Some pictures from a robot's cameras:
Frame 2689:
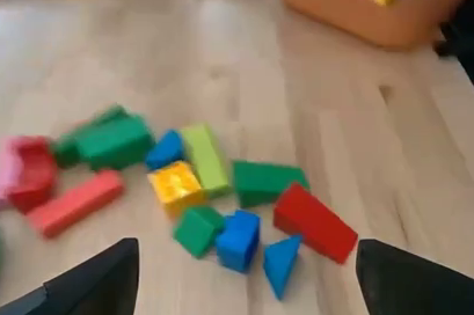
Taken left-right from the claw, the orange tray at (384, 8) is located 6.3 inches right.
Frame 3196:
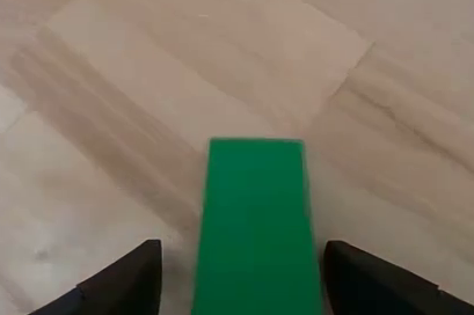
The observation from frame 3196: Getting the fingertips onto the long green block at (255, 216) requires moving 0.1 inches right, 0.6 inches up and 0.1 inches back.
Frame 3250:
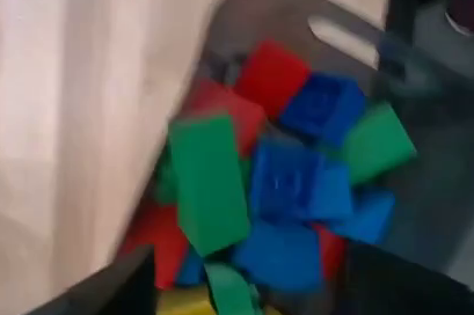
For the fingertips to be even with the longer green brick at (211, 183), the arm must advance 2.5 inches.
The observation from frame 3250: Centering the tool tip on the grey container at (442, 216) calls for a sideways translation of 3.9 inches right.
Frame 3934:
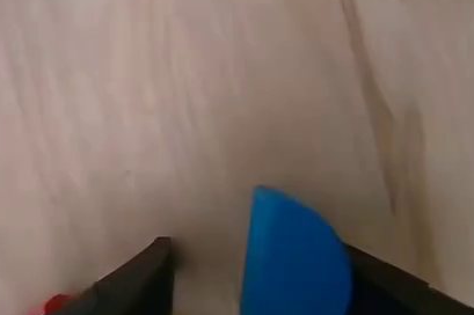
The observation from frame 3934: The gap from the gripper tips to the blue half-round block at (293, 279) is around 1.2 inches.
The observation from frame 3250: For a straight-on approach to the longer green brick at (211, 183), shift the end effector 0.4 inches left and 0.1 inches up.
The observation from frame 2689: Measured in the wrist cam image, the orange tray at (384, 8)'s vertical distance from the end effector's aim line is 4.2 inches up.
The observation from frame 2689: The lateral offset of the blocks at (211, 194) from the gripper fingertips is 0.5 inches left.
